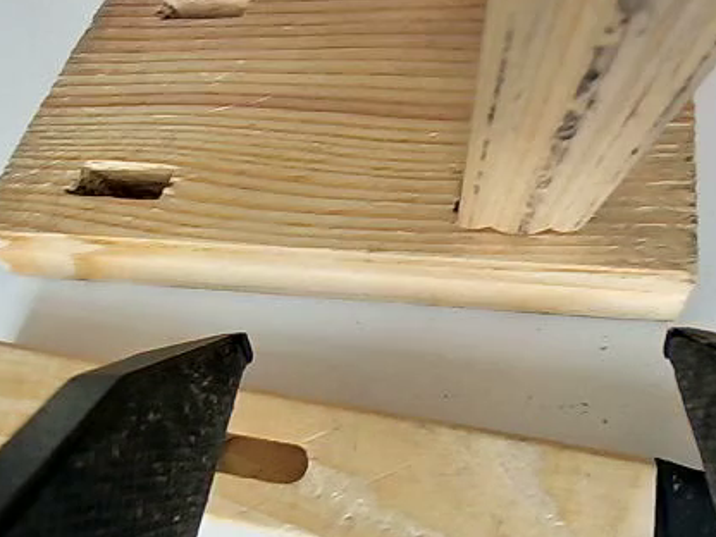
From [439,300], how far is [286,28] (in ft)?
0.401

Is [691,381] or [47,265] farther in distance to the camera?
[47,265]

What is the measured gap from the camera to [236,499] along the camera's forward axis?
136 mm

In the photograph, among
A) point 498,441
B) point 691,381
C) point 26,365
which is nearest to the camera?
point 691,381

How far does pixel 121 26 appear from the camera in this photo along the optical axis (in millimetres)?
234

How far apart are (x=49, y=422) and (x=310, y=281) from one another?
11.1 centimetres

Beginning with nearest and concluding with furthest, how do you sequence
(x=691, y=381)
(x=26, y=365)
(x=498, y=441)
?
(x=691, y=381) → (x=498, y=441) → (x=26, y=365)

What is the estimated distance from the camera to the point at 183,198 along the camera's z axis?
0.183 metres

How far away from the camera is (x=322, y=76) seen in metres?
0.195

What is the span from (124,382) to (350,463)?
76mm

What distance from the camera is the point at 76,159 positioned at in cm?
20.1

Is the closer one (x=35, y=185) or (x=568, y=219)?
(x=568, y=219)

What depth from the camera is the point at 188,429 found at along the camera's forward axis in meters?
0.082

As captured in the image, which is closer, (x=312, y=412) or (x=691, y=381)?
(x=691, y=381)

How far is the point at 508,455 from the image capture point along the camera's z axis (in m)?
0.122

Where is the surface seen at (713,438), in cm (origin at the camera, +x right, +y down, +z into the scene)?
(5.7, 2.7, 7.4)

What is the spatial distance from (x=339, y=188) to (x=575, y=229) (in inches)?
2.93

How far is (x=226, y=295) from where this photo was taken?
0.634 feet

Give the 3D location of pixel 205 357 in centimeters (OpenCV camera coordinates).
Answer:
(-2.5, 1.5, 9.0)

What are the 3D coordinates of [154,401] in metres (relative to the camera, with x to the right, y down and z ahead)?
(-0.027, 0.018, 0.075)

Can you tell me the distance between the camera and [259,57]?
0.679 feet

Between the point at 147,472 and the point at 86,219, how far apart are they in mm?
135

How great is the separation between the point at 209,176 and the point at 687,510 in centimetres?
16.9
